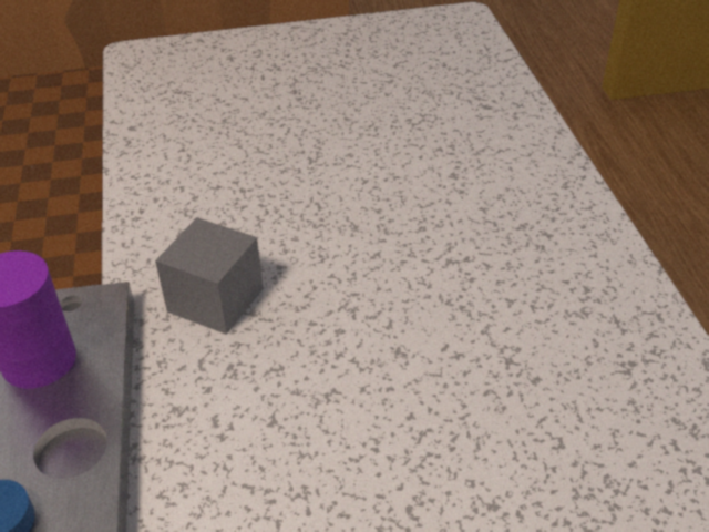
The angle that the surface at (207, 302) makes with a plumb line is 0 degrees.
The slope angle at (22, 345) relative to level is 90 degrees.
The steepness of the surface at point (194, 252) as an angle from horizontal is 0 degrees.
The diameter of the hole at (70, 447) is 0.03 meters.
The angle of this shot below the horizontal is 43 degrees.
